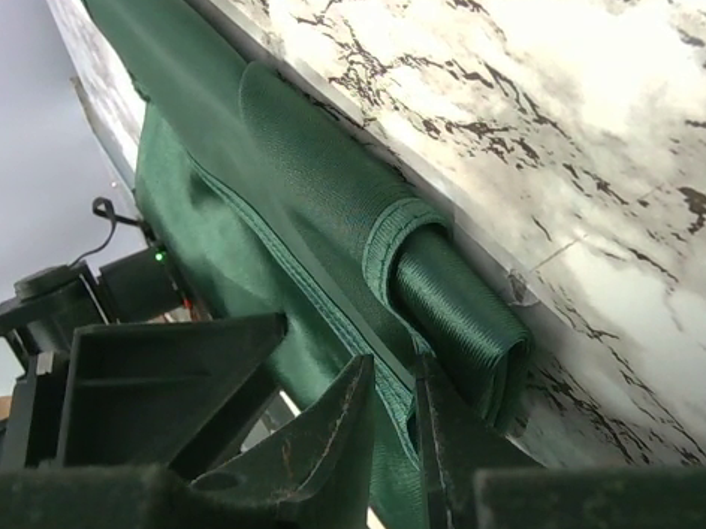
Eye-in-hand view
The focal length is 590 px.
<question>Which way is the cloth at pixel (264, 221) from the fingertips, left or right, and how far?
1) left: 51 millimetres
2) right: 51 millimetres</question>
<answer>1) left: 51 millimetres</answer>
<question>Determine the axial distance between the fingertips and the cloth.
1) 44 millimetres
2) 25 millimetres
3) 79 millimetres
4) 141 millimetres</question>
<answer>3) 79 millimetres</answer>
